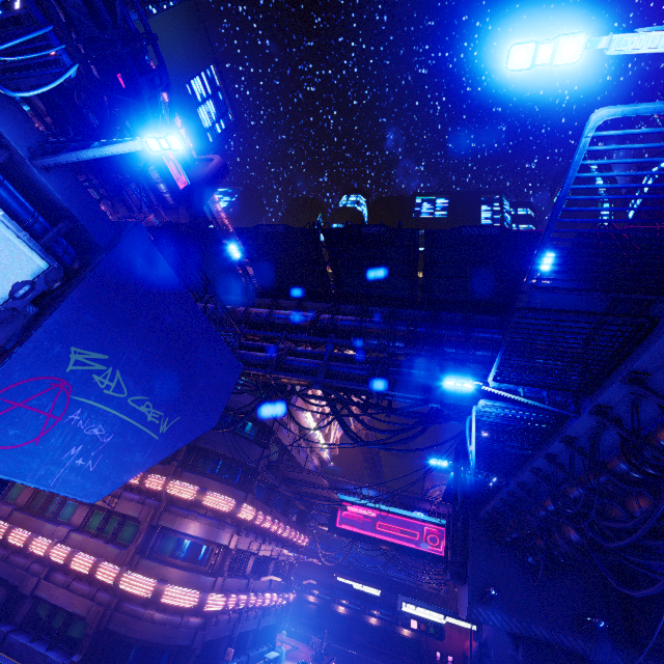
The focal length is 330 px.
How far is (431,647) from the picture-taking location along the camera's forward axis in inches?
1887

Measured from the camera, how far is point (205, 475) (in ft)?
70.3

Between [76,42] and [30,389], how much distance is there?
14570 millimetres

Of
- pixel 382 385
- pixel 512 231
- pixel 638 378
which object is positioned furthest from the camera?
pixel 382 385

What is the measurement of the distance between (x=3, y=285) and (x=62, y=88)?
4393 mm

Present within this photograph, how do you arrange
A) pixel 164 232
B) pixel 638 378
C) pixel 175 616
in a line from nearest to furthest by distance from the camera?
pixel 638 378
pixel 164 232
pixel 175 616

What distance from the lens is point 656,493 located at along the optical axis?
8445mm

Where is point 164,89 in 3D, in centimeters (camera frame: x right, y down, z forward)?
(-783, -1133, 1552)

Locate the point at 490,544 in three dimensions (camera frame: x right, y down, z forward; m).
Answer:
(9.23, 12.38, 19.38)

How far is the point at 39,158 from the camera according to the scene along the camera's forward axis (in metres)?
6.35

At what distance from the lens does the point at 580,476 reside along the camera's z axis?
10.3 m

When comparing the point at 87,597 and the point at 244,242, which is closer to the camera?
the point at 244,242

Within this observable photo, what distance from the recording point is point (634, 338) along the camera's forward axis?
623 cm

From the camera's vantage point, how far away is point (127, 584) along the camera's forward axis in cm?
1722

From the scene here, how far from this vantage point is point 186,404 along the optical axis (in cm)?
1117

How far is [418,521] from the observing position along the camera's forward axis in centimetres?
3744

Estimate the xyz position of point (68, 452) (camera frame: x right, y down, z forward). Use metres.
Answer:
(-6.02, 2.76, 7.59)

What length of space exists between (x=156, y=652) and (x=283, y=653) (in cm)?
1630

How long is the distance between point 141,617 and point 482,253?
24.3m

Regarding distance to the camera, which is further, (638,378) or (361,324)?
(361,324)

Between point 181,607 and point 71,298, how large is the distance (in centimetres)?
1883

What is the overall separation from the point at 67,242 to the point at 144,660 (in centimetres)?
2101

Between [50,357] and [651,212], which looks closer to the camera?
[50,357]
